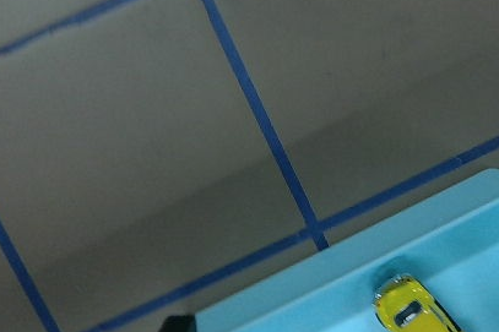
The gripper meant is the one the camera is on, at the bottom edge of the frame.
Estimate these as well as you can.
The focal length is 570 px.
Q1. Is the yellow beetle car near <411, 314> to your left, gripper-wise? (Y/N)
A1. N.

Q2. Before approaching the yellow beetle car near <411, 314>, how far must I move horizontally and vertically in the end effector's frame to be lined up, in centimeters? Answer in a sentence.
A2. The alignment correction needed for the yellow beetle car near <411, 314> in the gripper's own frame is 5.6 cm to the right and 12.5 cm down.

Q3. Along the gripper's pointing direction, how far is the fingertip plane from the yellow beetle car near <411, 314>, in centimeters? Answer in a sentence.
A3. Measured along the approach axis, the fingertips are short of the yellow beetle car near <411, 314> by 28.4 cm.

